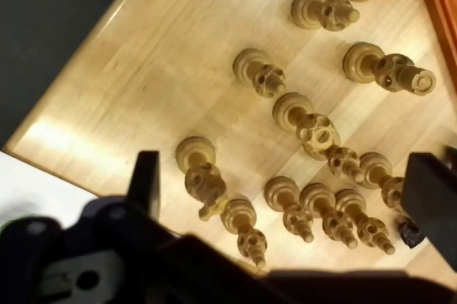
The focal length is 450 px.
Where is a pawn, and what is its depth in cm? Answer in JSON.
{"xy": [369, 65], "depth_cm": 31.7}
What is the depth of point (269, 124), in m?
0.341
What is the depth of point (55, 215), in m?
0.341
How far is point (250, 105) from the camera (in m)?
0.335
